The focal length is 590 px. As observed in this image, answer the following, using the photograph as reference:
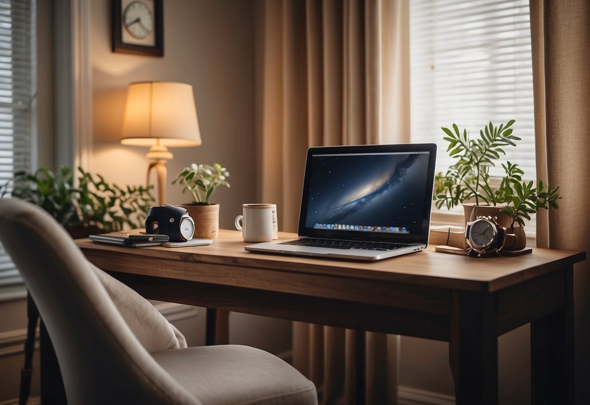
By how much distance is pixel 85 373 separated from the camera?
1094 millimetres

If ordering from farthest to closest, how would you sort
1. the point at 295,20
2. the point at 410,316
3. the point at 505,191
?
the point at 295,20
the point at 505,191
the point at 410,316

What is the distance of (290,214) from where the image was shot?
259 centimetres

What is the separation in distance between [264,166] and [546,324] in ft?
4.94

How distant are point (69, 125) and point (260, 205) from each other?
3.30ft

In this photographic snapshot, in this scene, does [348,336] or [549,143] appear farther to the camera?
[348,336]

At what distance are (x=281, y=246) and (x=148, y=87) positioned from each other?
1.02 m

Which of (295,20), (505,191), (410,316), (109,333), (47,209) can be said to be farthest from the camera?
(295,20)

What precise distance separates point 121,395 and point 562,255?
1.14 m

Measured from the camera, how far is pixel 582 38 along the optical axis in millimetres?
1771

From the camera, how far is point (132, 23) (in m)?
2.46

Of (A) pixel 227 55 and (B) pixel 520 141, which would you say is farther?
(A) pixel 227 55

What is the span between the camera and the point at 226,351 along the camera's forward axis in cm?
150

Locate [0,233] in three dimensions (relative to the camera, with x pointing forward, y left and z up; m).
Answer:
(1.06, 0.54, -0.06)

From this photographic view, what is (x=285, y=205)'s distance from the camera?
8.57 ft

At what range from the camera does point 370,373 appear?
2348 millimetres

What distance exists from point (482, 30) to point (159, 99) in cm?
127

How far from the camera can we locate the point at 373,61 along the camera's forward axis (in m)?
2.30

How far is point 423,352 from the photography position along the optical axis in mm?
2417

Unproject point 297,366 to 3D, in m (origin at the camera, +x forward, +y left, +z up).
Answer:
(2.61, -0.01, -0.73)

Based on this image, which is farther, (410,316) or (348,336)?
(348,336)

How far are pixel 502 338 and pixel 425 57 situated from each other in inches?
45.2

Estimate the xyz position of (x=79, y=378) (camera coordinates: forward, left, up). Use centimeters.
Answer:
(112, 42, -34)
